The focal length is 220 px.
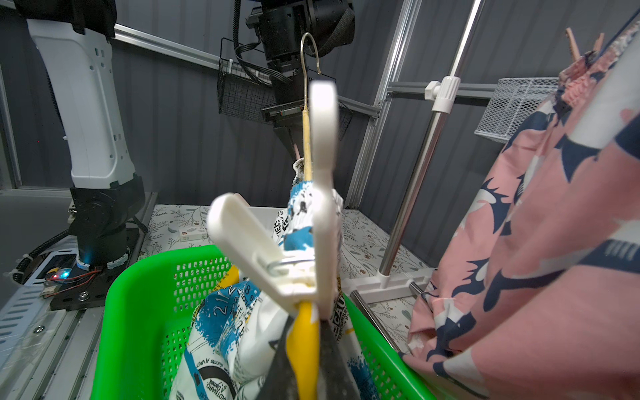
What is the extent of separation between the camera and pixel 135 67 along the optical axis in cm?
55.5

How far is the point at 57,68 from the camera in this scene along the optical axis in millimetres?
267

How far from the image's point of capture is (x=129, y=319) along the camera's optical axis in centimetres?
24.3

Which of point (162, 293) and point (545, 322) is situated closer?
point (545, 322)

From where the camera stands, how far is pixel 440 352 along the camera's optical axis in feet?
0.935

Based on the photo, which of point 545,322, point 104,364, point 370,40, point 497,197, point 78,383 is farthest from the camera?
point 370,40

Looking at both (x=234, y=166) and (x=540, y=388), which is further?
(x=234, y=166)

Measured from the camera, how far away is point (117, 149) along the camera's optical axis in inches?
12.95

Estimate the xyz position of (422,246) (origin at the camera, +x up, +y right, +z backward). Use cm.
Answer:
(-14.6, 35.7, -71.0)

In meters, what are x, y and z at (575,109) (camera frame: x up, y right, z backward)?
(0.078, 0.257, -0.216)

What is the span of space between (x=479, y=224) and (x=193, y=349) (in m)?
0.444

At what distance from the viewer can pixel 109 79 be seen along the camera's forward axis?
0.998 feet

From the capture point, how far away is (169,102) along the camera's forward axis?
1.987ft

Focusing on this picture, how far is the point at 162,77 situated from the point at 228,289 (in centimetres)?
55.8

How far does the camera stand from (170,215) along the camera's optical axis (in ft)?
1.880

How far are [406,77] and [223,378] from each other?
3.033 ft

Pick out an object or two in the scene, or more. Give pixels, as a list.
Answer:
- white clothespin [325, 247]

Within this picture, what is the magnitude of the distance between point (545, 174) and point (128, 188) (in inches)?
19.96
